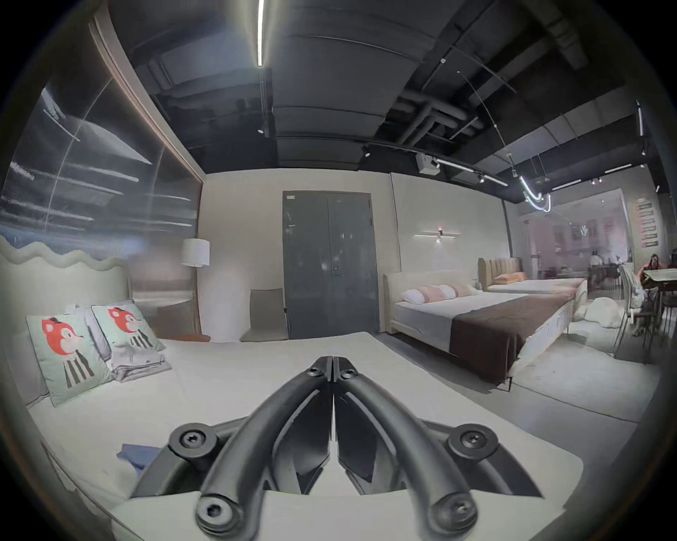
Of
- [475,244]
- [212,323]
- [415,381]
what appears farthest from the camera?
[475,244]

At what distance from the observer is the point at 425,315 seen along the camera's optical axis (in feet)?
6.832

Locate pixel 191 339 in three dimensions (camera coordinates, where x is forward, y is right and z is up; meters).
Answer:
(1.505, -1.406, -0.650)

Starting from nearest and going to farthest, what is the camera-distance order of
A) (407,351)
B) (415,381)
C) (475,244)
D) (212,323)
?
1. (415,381)
2. (407,351)
3. (212,323)
4. (475,244)

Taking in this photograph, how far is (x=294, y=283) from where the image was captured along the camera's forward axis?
2858mm

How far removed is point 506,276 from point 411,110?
3.765 meters

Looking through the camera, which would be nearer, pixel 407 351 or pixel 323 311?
pixel 407 351

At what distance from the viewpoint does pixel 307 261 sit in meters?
2.914

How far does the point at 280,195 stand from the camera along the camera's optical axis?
2868 mm

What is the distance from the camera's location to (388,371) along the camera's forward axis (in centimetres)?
77.6

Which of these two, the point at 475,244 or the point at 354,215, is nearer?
the point at 354,215

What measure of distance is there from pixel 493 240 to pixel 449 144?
244.6 cm

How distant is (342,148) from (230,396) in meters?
3.014

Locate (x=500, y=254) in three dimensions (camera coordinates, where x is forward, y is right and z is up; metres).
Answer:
(3.820, 3.908, 0.408)

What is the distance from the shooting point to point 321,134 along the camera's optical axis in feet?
7.216

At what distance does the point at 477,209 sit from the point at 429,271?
2153 mm

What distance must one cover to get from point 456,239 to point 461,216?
568 millimetres

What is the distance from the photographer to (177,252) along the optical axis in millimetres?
2003

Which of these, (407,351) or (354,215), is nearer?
(407,351)

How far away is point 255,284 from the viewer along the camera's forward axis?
2720 millimetres

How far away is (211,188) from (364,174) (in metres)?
2.592

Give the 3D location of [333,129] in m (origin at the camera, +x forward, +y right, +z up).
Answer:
(2.115, -0.067, 1.786)

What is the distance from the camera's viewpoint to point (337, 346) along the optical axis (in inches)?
45.62
